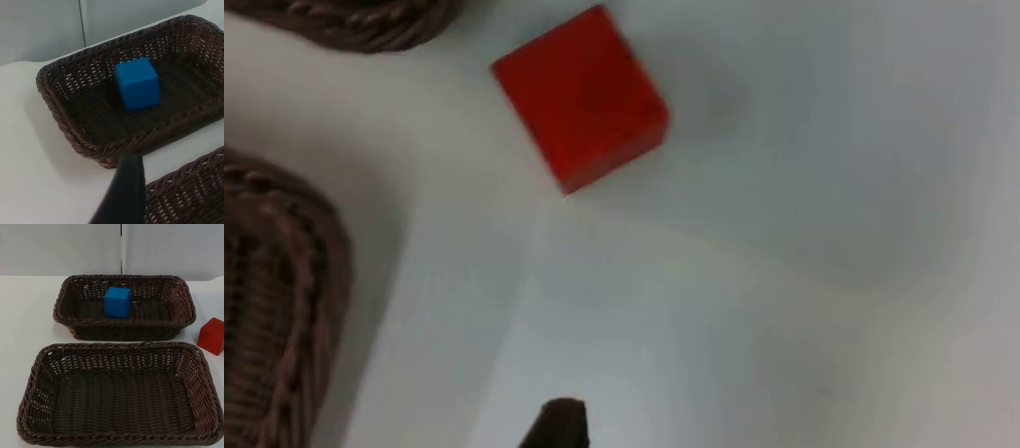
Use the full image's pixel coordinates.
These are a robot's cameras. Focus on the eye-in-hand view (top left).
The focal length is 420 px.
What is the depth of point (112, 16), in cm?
77.6
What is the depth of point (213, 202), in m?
0.490
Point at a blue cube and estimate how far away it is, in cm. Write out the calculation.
Position in the image: (137, 83)
Opposite edges: (132, 59), (144, 108)
Apparent size = √((144 - 132)² + (108 - 59)²) = 50 px
Actual size ≈ 7.1 cm
Distance from the camera = focal length · actual size / apparent size = 420 · 7.1 / 50 = 59.6 cm
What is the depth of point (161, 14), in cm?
83.4
